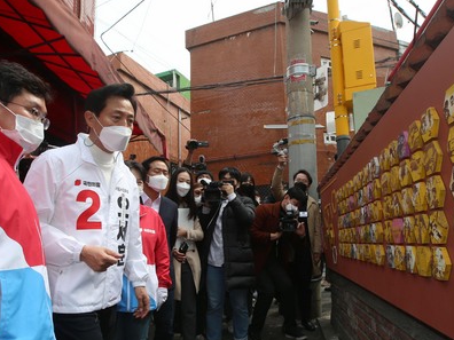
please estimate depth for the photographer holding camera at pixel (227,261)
Estimated at 3.72 m.
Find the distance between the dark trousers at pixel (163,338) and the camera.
Around 3.15 m.
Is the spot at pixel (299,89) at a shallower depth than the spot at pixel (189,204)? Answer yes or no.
No
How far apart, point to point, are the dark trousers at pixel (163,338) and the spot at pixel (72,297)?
About 1.27 m.
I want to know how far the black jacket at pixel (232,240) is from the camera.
Around 3.74 m.
